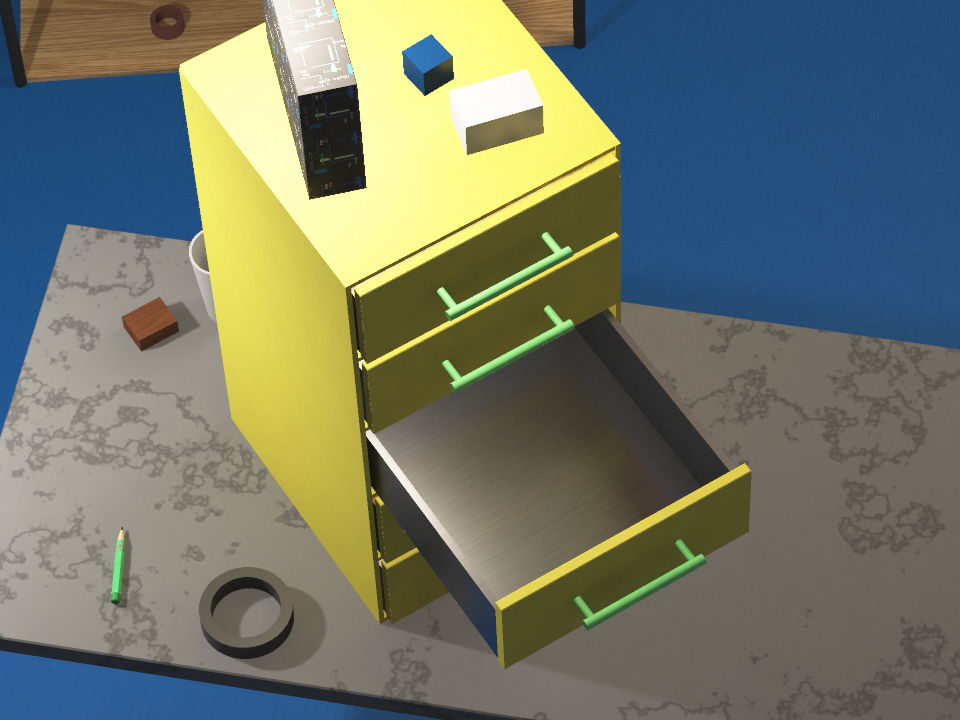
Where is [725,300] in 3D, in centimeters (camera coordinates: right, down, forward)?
(32.6, -7.9, 519.0)

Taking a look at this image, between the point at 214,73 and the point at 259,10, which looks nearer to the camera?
the point at 214,73

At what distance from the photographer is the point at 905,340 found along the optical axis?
5.14 meters

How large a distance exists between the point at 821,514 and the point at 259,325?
673mm

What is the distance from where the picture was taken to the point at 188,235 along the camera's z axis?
17.319 ft

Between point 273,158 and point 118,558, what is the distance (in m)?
0.66

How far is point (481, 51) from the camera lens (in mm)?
3865

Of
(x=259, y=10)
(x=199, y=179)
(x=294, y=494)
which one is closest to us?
(x=199, y=179)

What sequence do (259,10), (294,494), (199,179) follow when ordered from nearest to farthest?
(199,179) → (294,494) → (259,10)

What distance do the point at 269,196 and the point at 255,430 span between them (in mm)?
566

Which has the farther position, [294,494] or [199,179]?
[294,494]

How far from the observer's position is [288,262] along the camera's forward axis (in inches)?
151.42

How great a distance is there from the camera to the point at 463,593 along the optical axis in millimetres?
3899

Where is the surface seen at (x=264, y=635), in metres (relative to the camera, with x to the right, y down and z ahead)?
(-0.231, 0.295, 4.189)

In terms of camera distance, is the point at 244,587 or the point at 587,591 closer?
the point at 587,591

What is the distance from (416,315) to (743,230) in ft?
5.01

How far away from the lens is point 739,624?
4207mm

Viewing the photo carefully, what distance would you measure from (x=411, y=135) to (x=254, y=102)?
0.529 ft

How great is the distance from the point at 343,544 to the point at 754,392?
515mm

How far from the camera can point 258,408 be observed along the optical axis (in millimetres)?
4243

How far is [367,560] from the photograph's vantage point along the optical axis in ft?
13.57

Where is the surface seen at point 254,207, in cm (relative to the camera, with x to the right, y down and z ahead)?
(-22.3, -15.1, 386.1)

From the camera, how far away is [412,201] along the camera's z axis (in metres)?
3.76
